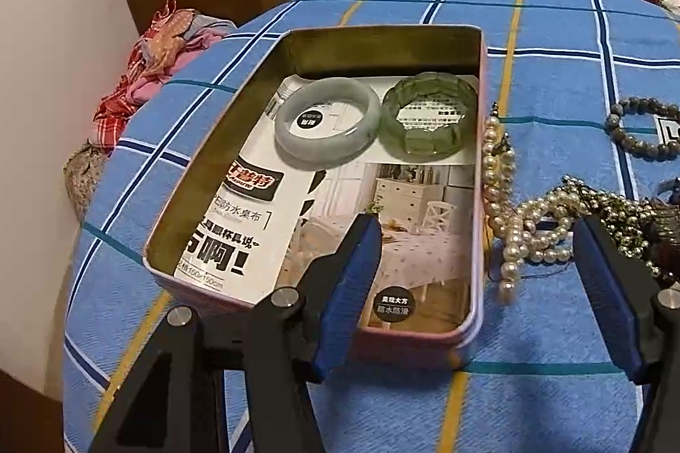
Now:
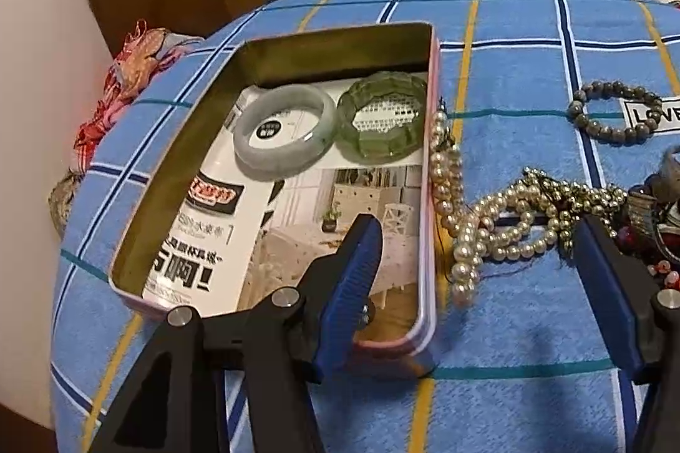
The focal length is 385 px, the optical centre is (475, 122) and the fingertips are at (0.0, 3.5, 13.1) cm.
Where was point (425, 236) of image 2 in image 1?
[477, 235]
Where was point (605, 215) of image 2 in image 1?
[637, 225]
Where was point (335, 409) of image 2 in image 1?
[369, 398]
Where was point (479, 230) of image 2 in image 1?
[523, 232]
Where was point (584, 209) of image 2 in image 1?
[619, 219]
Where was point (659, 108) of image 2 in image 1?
out of view
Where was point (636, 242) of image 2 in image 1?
[667, 252]
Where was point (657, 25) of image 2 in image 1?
out of view
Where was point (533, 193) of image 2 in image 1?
[572, 200]
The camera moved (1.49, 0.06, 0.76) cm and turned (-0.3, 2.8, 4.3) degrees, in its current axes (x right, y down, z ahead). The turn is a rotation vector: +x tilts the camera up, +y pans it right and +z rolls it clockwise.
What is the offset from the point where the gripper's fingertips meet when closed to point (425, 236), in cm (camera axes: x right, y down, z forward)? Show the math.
In image 1: (477, 235)
Lens distortion: small
Corrected for the turn = (477, 235) rotated by (0.3, -2.8, -4.3) degrees = (467, 233)
Shift in x = 467 - 425 = 42 px
Pixels from centre = 467 - 475 = -8 px
Depth = (focal length × move right - pixels from centre × move ahead) / shift = (385 × 1.49 - (-8) × 0.76) / 42 = (573.65 - (-6.08)) / 42 = 579.73 / 42 = 13.8 cm
Right of the camera ≈ -1.9 cm
Down from the camera ≈ 4.3 cm
Offset = (right, down, depth) - fingertips = (-1.9, 4.3, 13.8) - (0.0, 3.5, 13.1) = (-1.9, 0.8, 0.7) cm
Between the fingers? maybe
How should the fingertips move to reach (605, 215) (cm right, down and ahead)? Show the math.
In image 1: (637, 225)
Lens distortion: too large to triangulate
Depth by eye ≈ 17.1 cm
Right of the camera ≈ 6.1 cm
Down from the camera ≈ 4.4 cm
Offset = (right, down, depth) - fingertips = (6.1, 4.4, 17.1) - (0.0, 3.5, 13.1) = (6.1, 0.9, 4.0) cm
Between the fingers? no
